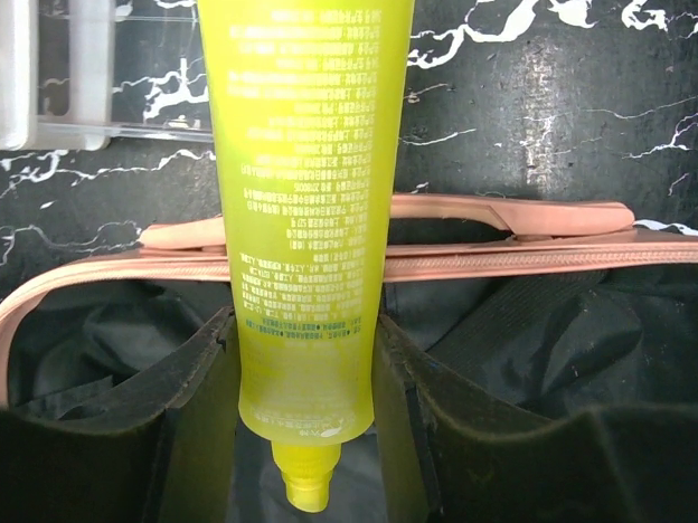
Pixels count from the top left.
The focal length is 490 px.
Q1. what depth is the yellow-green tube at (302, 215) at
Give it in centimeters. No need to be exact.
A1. 10 cm

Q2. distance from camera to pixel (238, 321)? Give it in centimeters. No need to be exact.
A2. 13 cm

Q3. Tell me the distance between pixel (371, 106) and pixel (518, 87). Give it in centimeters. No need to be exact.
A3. 21 cm

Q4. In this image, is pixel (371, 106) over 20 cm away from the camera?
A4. No

